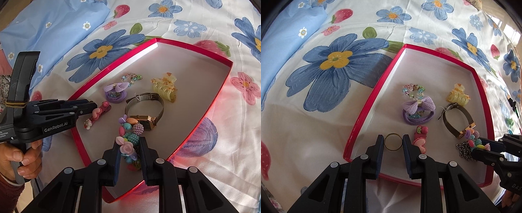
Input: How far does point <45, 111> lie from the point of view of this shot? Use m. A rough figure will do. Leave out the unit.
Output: 0.12
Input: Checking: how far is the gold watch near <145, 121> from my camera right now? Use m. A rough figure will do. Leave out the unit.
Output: 0.13
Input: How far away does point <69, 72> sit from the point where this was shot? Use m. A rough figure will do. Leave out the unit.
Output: 0.32
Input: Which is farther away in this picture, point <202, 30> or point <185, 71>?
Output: point <202, 30>
